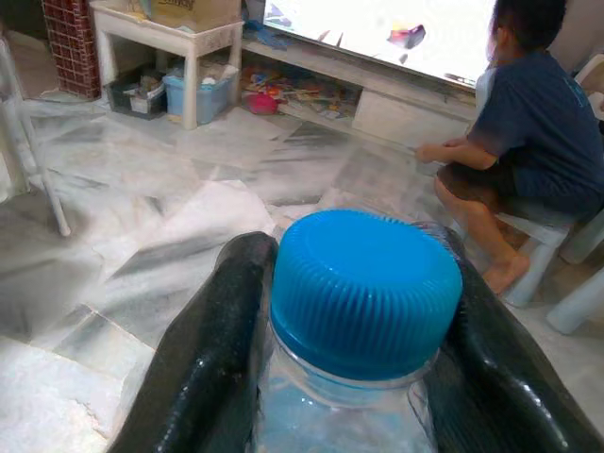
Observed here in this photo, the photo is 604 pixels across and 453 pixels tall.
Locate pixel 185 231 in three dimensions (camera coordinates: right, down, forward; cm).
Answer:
(-34.7, 2.7, 118.8)

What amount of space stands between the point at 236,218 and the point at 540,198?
0.924 meters

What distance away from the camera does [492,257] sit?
1.152m

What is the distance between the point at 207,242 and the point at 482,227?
32.45 inches

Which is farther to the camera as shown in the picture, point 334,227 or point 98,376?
point 98,376

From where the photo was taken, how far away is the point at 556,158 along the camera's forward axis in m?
1.030

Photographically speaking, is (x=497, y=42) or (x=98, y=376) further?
(x=497, y=42)

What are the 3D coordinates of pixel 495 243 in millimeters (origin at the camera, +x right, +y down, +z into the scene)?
(591, 59, 1114)

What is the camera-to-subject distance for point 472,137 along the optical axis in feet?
3.608

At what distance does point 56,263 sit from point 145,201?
0.347 m

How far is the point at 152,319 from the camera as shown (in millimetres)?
929

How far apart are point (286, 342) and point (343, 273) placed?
1.6 centimetres

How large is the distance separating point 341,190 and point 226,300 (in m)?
1.497

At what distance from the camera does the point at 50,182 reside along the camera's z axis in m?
0.997

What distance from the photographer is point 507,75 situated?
101.5 cm

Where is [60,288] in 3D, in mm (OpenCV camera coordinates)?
(-588, 163, 948)

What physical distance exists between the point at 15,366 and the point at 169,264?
1.314 ft

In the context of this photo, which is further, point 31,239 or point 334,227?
point 31,239

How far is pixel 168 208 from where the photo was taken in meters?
1.260

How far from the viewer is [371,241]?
6.9 cm

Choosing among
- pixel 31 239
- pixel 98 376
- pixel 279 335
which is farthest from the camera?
pixel 31 239

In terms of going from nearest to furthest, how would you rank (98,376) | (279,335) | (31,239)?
(279,335) → (98,376) → (31,239)

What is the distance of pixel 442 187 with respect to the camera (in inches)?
45.19
